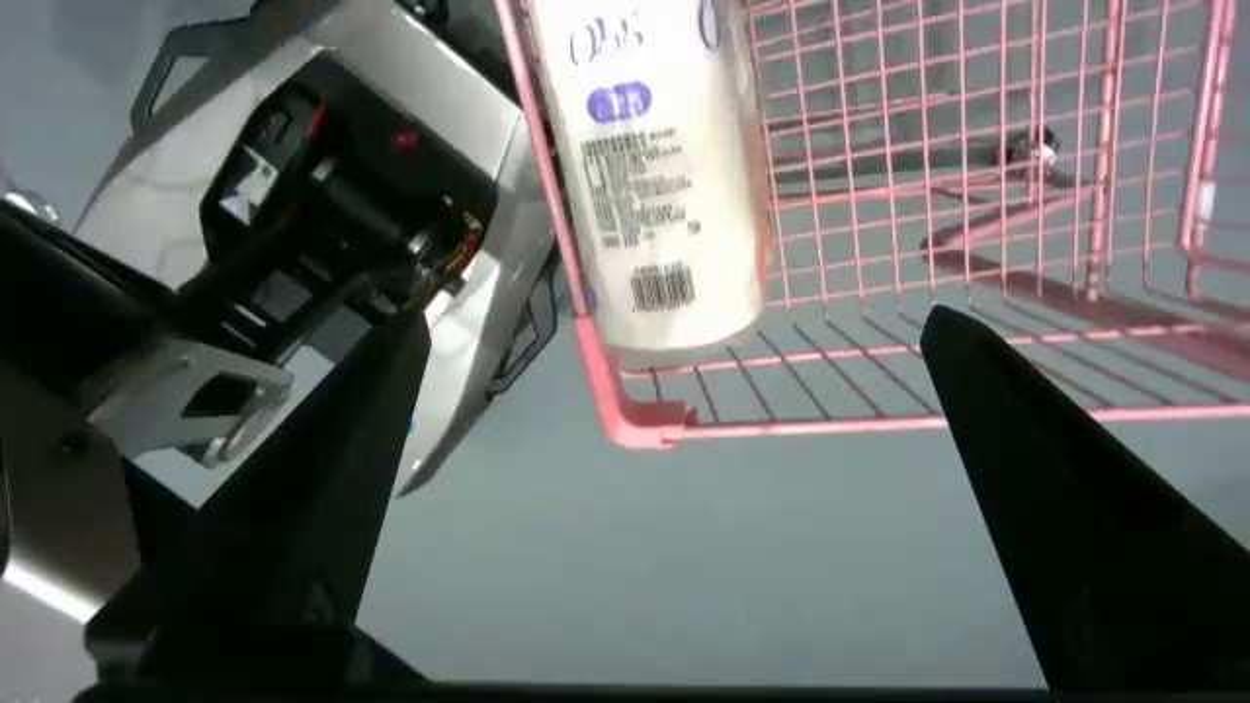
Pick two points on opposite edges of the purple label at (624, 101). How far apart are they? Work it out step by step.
Physical size ≈ 2.3 cm
Edge pixels: (589, 108), (650, 97)
Size in pixels = √((650 − 589)² + (108 − 97)²) = 62 px
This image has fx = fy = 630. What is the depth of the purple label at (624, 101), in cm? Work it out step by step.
Distance = focal length × physical size ÷ size in pixels = 630 × 2.3 ÷ 62 = 23.4 cm
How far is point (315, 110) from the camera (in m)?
0.757
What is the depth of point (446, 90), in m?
0.739
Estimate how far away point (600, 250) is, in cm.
26.0
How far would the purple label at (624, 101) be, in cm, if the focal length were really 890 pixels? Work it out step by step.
Distance = focal length × physical size ÷ size in pixels = 890 × 2.3 ÷ 62 = 33.0 cm
